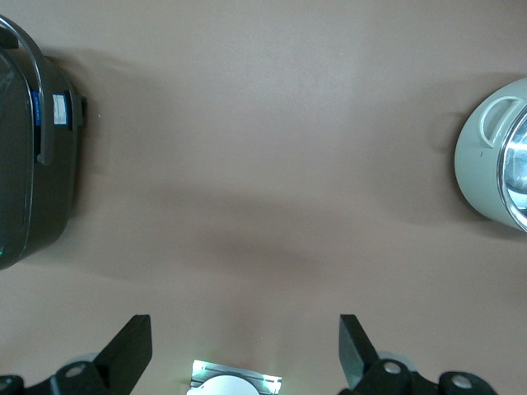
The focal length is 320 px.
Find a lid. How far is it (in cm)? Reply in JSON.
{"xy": [15, 99], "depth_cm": 42.6}
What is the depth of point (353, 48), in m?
0.533
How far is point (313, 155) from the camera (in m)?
0.576
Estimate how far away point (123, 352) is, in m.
0.120
